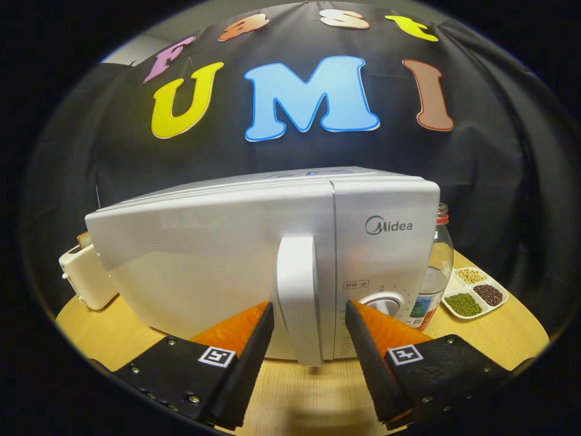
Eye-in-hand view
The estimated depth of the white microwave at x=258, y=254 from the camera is 4.7 inches.
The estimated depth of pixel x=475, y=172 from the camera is 14.0 inches.
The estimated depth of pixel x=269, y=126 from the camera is 18.6 inches.
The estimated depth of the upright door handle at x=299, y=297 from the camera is 3.8 inches.
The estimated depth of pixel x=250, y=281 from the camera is 5.0 inches.
